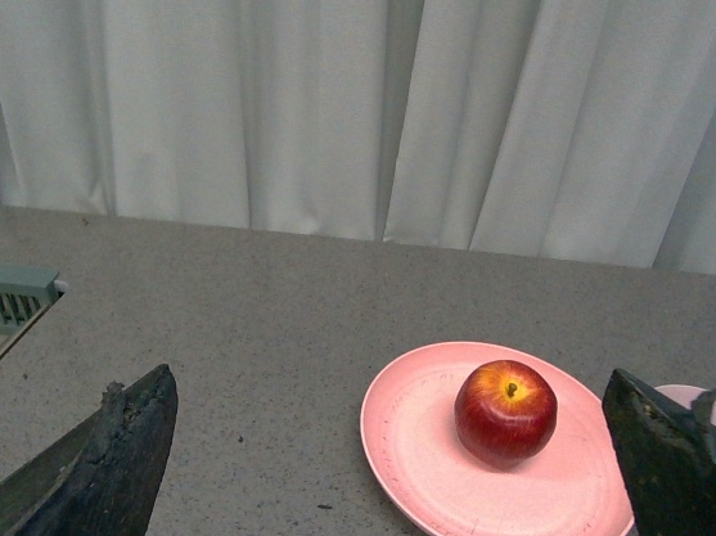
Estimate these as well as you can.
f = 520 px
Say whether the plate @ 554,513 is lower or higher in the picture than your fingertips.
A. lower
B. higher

A

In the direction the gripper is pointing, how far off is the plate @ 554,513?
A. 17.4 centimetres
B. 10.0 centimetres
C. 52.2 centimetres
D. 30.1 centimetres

A

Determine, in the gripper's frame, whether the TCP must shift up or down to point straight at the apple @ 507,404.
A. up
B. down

B

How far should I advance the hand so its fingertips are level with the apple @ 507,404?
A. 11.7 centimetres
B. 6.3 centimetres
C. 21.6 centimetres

C

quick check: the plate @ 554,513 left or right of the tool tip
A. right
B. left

A

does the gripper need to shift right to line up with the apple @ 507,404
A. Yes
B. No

A

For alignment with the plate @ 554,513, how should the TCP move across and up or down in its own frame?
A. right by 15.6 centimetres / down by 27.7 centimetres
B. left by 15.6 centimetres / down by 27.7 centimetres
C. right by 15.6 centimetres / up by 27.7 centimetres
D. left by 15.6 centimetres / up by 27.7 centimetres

A

